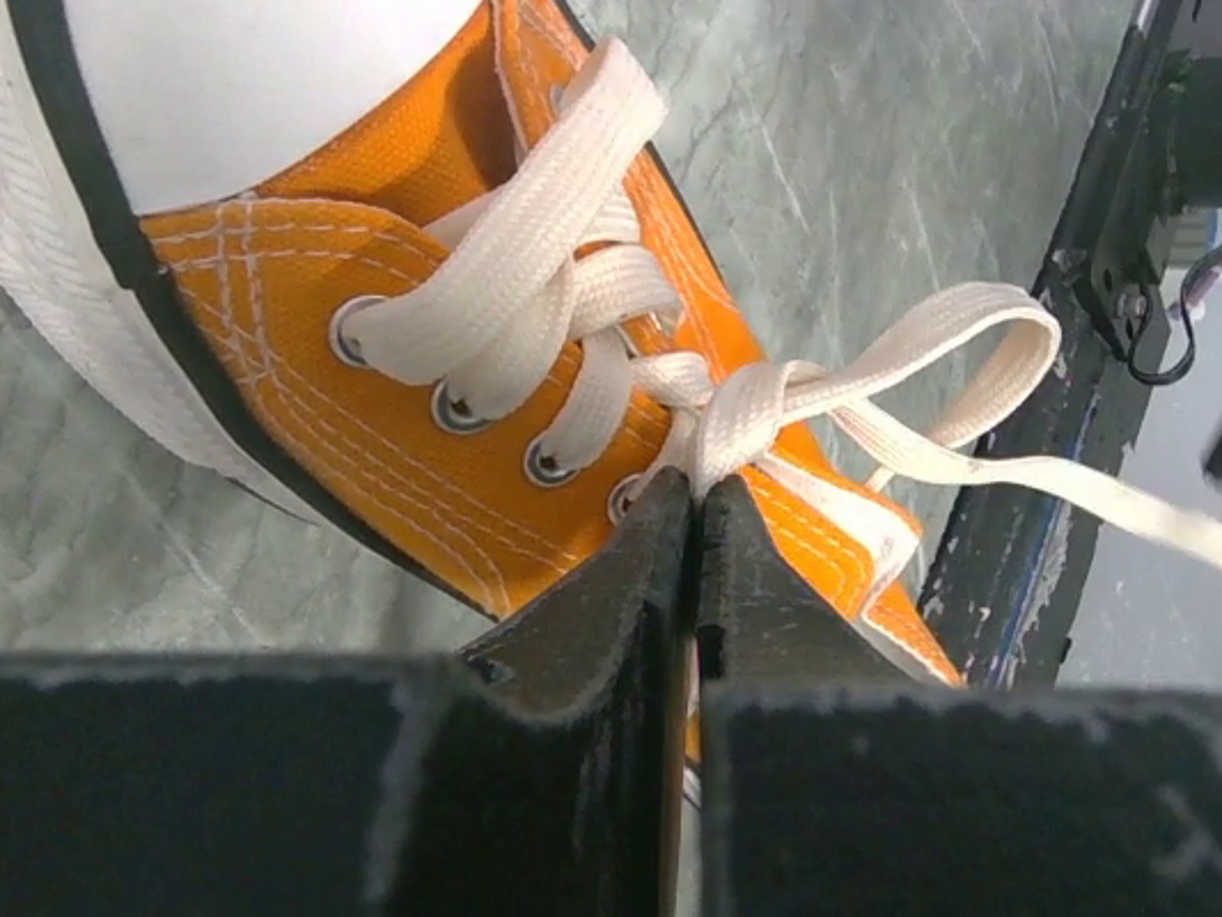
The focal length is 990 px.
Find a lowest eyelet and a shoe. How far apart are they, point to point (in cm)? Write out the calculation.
Lowest eyelet: pixel (345, 349), depth ≈ 11.7 cm
Shoe: pixel (271, 115), depth ≈ 10.7 cm
Difference in the image plane ≈ 2.6 cm
Depth difference = 11.7 - 10.7 = 1.0 cm
Distance = √(difference in the image plane² + depth difference²) = √(2.6² + 1.0²) = 2.8 cm
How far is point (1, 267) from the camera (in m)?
0.11
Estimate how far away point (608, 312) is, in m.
0.14
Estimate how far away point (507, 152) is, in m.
0.13
